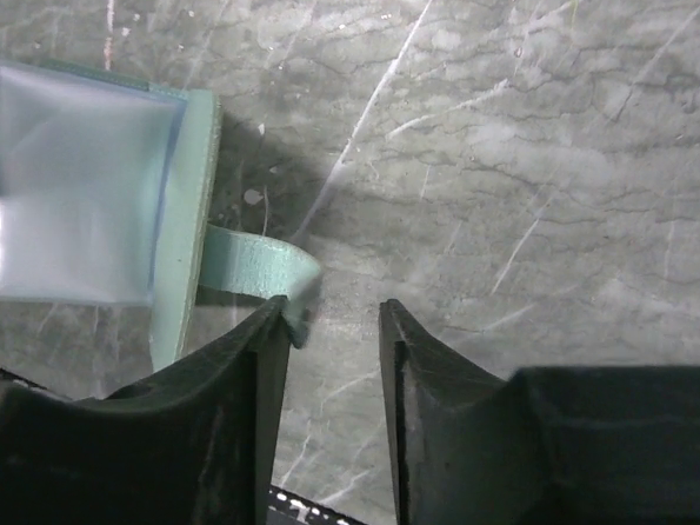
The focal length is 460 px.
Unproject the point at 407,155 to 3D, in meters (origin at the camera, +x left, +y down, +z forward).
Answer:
(-0.022, -0.041, 0.175)

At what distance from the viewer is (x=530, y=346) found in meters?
0.173

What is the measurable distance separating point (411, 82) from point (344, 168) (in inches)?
1.62

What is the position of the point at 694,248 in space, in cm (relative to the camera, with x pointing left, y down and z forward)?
(-11.4, -0.4, 15.1)

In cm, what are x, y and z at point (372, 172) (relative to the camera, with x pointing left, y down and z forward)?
(-0.9, -3.5, 18.1)

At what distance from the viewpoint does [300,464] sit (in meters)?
0.216

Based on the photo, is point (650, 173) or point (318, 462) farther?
point (318, 462)

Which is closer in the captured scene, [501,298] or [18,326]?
[501,298]

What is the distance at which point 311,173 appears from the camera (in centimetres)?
18.9

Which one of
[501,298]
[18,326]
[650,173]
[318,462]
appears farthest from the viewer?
[18,326]

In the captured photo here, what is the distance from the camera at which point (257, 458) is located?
10.4 cm

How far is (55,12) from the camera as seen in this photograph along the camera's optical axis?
21.5cm

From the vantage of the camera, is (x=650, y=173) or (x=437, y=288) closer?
(x=650, y=173)

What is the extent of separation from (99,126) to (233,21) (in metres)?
0.069

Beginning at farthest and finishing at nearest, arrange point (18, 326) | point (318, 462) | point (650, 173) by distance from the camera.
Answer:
point (18, 326) → point (318, 462) → point (650, 173)

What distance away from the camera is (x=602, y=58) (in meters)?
0.149

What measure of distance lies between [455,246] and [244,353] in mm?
102

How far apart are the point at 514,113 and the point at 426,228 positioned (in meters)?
0.052

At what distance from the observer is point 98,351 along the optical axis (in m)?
0.245

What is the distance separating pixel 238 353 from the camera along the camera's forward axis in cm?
9.7

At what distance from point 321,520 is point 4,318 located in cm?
21.1

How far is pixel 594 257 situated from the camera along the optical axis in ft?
0.527
